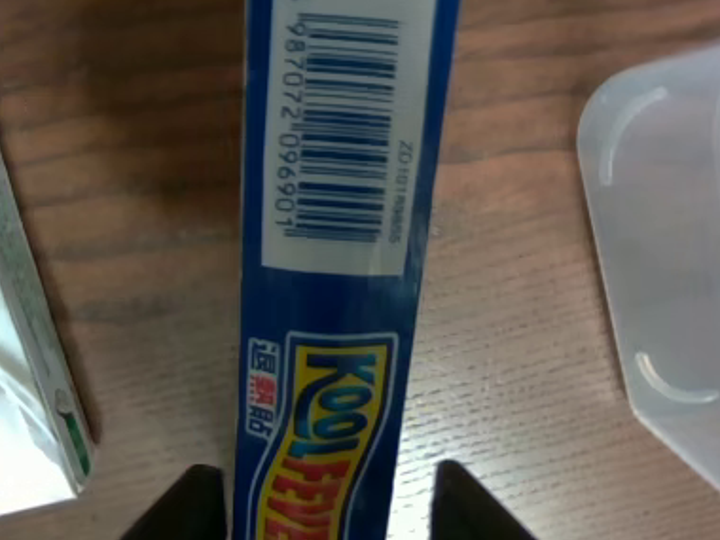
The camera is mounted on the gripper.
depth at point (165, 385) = 18.1 cm
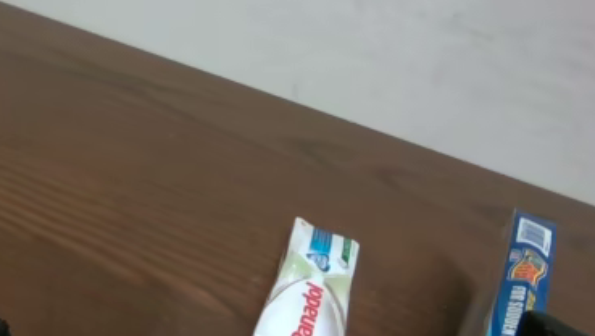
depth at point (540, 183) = 65.4 cm
